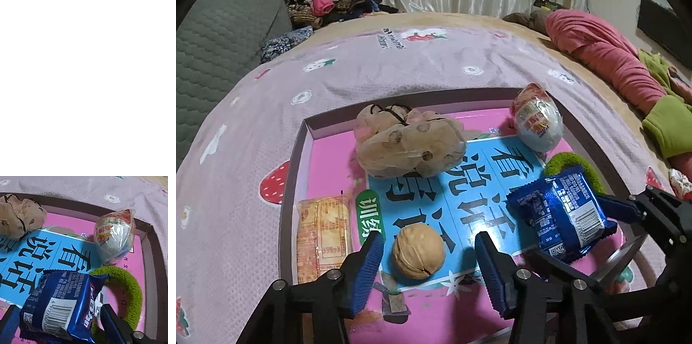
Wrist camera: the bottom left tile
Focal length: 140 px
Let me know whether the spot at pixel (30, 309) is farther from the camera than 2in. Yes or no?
yes
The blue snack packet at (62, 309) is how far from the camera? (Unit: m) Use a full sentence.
The blue snack packet at (62, 309) appears at a camera distance of 0.095m.
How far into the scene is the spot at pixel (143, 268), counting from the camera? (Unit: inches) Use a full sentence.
Along the camera's viewing axis, the spot at pixel (143, 268) is 7.3in out.
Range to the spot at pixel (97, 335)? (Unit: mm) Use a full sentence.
The z-distance from the camera to the spot at pixel (97, 335) is 109mm.
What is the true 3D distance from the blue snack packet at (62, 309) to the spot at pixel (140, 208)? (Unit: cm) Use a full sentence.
A straight line from the blue snack packet at (62, 309) to the spot at pixel (140, 208) would be 28.8cm long.
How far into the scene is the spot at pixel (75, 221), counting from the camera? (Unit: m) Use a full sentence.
Relative to the camera, the spot at pixel (75, 221) sits at a depth of 0.226m.
